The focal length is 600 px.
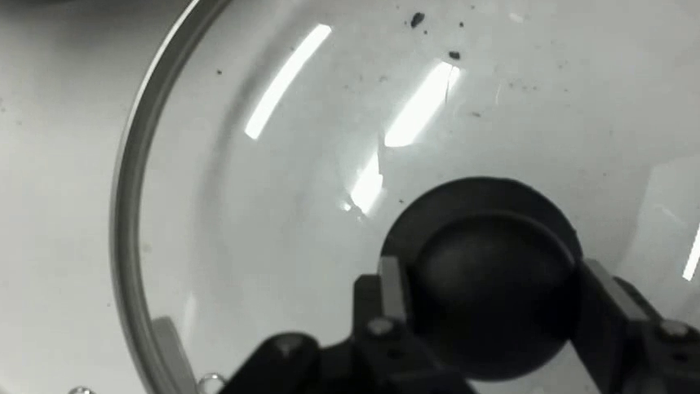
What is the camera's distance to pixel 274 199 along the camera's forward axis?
275 millimetres

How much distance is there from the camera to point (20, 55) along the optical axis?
0.922ft

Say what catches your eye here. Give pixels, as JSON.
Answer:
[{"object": "glass lid", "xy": [505, 139]}]

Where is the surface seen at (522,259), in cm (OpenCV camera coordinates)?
(4.5, 1.6, 15.4)

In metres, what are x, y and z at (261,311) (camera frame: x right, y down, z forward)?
(-0.042, 0.055, 0.285)

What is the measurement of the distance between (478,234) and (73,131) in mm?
208

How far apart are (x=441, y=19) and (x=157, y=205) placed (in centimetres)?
15.2

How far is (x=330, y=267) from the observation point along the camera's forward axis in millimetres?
277

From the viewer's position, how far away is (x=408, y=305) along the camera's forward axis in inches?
5.41

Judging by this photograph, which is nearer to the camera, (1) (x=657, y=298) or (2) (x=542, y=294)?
(2) (x=542, y=294)

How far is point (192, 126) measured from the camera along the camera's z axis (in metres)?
0.274

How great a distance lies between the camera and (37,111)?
0.934 ft

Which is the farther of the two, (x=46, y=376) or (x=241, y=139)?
(x=46, y=376)

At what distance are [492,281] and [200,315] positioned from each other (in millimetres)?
178

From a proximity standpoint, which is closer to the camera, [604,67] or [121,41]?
[604,67]

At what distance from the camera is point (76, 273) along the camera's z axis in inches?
11.62

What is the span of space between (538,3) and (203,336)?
0.214 metres

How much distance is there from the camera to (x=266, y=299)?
28.4 centimetres
